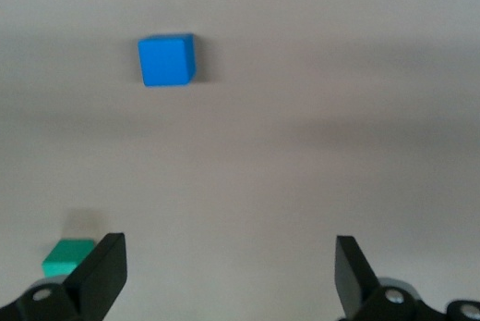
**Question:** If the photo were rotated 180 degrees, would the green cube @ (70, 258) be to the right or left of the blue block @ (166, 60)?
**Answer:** right

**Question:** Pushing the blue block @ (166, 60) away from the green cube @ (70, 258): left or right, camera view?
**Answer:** right

